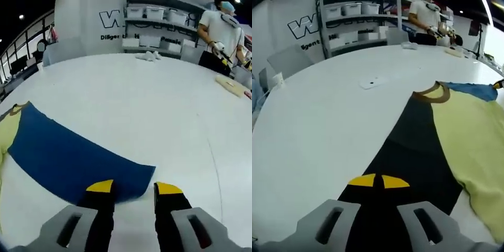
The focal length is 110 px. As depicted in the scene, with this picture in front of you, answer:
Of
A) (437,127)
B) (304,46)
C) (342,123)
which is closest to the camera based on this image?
(437,127)

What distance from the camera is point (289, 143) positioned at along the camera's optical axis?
0.18 m

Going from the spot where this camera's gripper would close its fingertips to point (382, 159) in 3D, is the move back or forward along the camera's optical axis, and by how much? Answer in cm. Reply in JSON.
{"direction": "forward", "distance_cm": 3.0}

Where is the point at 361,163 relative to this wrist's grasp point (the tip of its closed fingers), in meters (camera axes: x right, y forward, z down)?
(-0.021, 0.030, 0.003)

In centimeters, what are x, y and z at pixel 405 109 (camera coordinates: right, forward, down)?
(5.5, 21.8, -3.3)

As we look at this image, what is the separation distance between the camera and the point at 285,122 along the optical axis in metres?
0.23

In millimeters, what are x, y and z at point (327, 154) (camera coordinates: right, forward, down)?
(-82, 165, 47)

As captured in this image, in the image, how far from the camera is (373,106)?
235 mm

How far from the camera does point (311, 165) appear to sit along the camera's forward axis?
151 mm

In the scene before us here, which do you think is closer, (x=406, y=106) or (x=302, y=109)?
(x=406, y=106)

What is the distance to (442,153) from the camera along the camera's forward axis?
0.492 feet

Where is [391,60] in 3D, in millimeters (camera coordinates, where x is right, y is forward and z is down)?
(63, 458, -307)

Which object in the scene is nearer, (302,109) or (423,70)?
(302,109)

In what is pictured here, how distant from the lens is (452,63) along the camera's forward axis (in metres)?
0.49

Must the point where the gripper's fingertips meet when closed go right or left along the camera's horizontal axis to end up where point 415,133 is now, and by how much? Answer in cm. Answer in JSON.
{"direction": "right", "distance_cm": 6.4}

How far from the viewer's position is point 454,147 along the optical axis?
0.15m

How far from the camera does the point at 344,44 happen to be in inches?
57.10

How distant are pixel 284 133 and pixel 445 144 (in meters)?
0.34

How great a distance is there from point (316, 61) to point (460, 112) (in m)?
2.47

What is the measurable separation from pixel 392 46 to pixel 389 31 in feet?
4.46

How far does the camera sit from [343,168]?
0.491ft

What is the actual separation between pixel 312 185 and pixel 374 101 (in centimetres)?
20.8

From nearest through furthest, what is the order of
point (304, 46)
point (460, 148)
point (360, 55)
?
point (460, 148) < point (360, 55) < point (304, 46)

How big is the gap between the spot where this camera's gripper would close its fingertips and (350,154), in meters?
0.06

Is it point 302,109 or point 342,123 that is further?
point 302,109

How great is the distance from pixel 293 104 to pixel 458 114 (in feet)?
1.51

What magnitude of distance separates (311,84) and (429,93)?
413 mm
